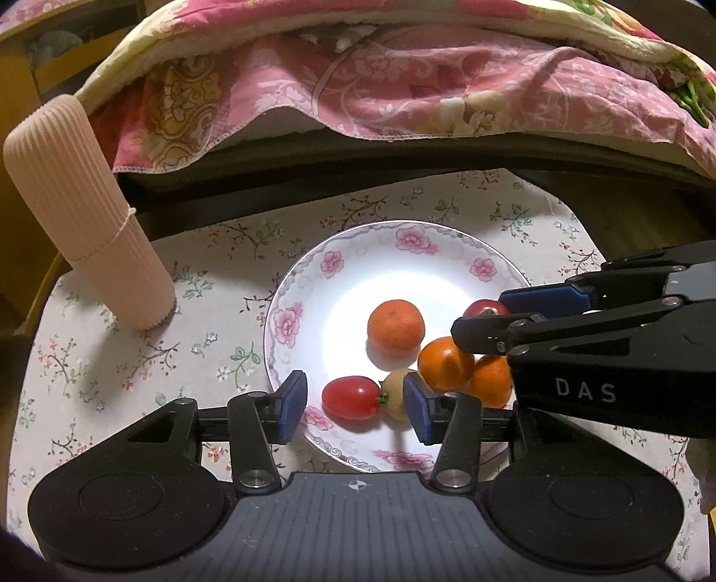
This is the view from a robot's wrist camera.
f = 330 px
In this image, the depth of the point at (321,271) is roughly 23.5 cm.
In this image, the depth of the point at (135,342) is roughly 22.7 cm.
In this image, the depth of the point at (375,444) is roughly 17.5 cm.
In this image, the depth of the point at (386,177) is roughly 26.8 cm.
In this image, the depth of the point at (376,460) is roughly 15.9 cm.
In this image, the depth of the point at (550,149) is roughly 27.8 cm.
